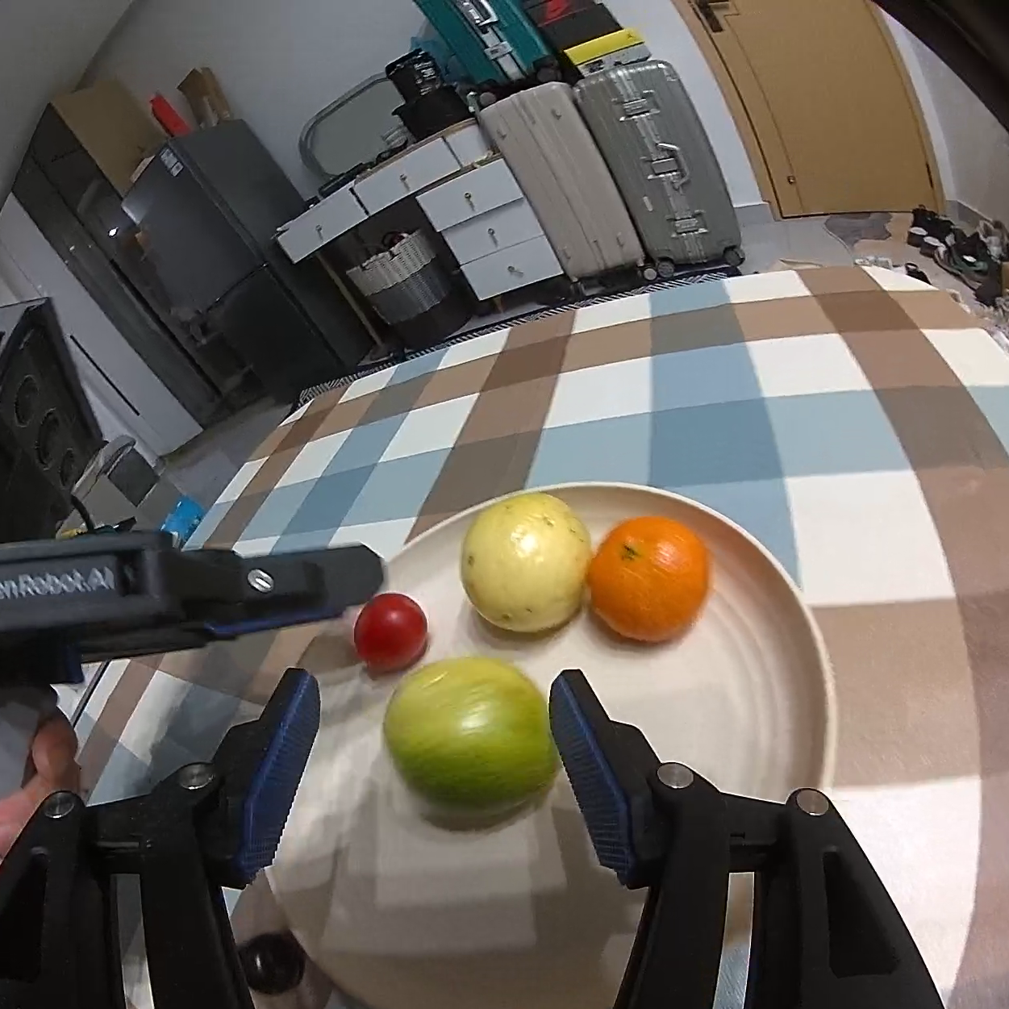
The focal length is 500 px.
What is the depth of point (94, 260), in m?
2.064
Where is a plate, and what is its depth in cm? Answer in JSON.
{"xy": [790, 702], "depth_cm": 11.5}
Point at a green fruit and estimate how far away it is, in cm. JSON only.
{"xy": [472, 743], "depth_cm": 12.9}
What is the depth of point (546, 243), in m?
1.500
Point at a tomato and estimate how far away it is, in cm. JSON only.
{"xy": [391, 631], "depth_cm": 19.7}
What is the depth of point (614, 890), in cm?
11.6
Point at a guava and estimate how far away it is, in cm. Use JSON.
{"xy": [524, 560], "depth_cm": 16.7}
